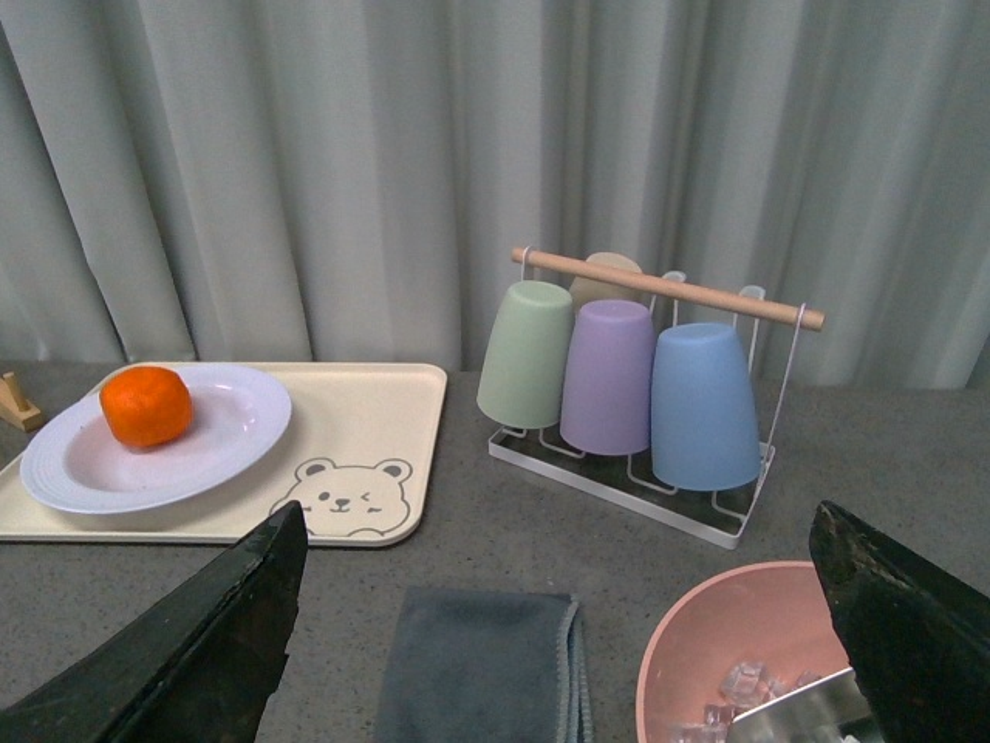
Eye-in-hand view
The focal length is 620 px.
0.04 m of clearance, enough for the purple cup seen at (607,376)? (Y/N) N
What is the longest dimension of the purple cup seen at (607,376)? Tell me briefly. 0.119 m end to end.
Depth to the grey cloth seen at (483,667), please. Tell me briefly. Approximately 0.376 m.
